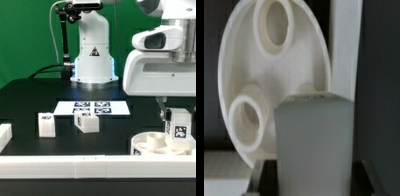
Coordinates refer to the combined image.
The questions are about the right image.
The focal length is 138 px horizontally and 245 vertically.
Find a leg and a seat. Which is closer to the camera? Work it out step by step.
Leg: pixel (312, 140), depth: about 7.1 cm
Seat: pixel (302, 68), depth: about 14.2 cm
Comparison: 7.1 < 14.2
Closer: leg
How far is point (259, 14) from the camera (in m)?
0.117
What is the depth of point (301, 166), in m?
0.072
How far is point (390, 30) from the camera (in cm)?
14.0
